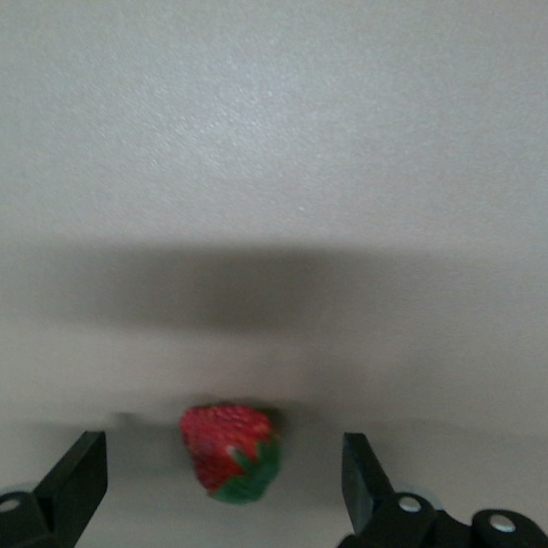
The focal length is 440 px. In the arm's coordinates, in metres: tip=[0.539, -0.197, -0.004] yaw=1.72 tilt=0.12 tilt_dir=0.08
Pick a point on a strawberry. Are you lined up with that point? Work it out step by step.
Strawberry: at (232, 444)
Where the gripper would land: (224, 446)
Gap right in the picture ≈ 0.004 m
Gap up in the picture ≈ 0.012 m
Picture right, in the arm's axes = (cos(yaw), sin(yaw)) = (cos(1.72), sin(1.72)) = (-0.149, 0.989)
Picture up, in the arm's axes = (-sin(yaw), cos(yaw)) = (-0.989, -0.149)
Move = gap right * picture right + gap up * picture up = 0.004 * (-0.149, 0.989) + 0.012 * (-0.989, -0.149) = (-0.012, 0.002) m
Target = tip + move = (0.539, -0.197) + (-0.012, 0.002) = (0.527, -0.195) m
Distance to move = sqrt((-0.012)^2 + 0.002^2) = 0.012 m
Lined up (within 0.02 m)? 0.012 < 0.02, so yes
